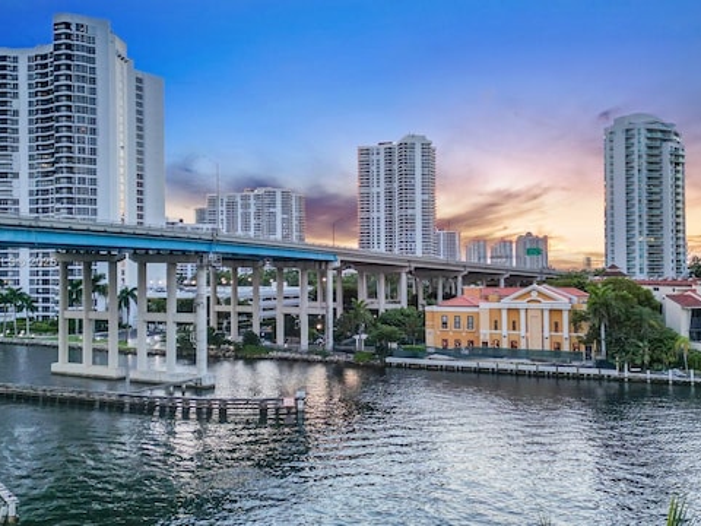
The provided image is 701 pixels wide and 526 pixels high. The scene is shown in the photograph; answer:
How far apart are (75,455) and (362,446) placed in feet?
49.4

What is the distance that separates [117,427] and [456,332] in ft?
132

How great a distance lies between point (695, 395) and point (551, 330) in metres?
17.5

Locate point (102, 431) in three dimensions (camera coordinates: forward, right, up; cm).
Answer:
(3952, -1487, -1014)

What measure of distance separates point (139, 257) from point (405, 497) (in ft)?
136

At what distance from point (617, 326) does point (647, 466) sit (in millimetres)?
30000

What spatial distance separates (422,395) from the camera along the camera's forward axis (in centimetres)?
5018

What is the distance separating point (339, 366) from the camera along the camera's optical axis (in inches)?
2711

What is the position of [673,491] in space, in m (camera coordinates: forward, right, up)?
(28.01, 13.53, -9.57)

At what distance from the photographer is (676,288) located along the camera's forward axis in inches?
2982

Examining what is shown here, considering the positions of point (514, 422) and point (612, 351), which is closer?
point (514, 422)

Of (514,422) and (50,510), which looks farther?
(514,422)

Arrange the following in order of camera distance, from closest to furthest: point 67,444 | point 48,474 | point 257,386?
1. point 48,474
2. point 67,444
3. point 257,386

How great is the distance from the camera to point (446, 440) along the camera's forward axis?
119ft

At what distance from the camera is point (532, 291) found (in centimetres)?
6656

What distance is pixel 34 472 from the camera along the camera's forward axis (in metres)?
31.0

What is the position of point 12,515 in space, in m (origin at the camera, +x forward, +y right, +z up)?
(24.64, -12.70, -9.46)

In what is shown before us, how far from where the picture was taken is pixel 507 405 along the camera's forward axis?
45.9 metres

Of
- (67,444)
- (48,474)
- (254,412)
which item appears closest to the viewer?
(48,474)

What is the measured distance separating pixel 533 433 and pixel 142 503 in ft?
71.7

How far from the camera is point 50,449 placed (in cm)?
3537

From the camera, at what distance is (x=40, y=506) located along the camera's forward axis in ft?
87.3

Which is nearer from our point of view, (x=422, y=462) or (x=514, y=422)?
(x=422, y=462)
